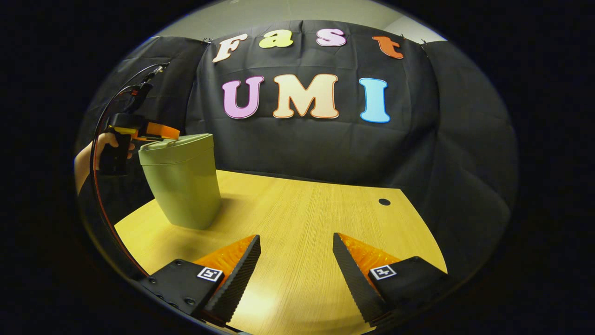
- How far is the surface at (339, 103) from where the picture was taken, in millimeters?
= 623
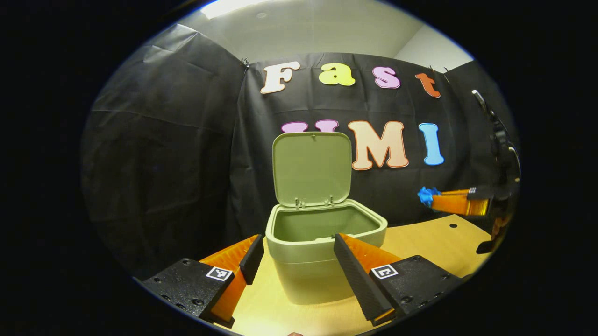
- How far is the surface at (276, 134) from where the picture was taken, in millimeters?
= 805
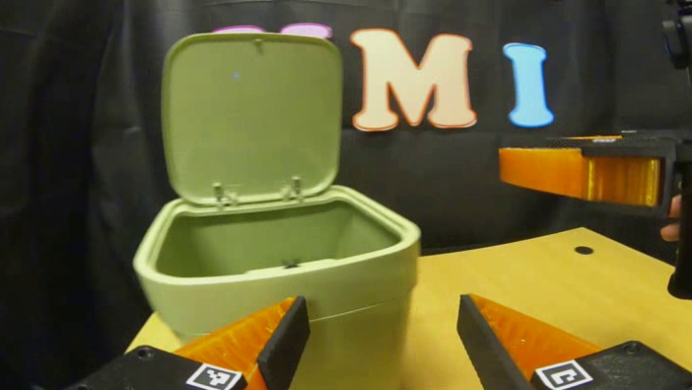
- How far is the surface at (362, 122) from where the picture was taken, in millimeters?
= 731
